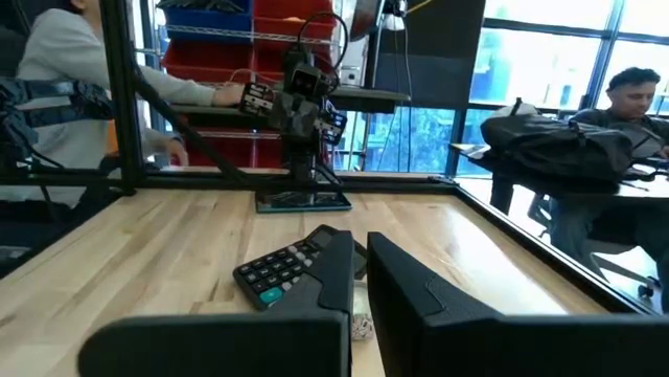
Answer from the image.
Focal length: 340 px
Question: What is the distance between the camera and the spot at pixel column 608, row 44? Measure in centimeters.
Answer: 363.8

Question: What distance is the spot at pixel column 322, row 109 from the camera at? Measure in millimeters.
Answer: 615

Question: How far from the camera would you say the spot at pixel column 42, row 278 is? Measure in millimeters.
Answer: 410

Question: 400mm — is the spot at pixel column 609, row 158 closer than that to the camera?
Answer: No.

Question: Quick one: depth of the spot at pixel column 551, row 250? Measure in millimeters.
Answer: 529

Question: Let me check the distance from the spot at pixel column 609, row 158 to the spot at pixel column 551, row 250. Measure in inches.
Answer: 29.3

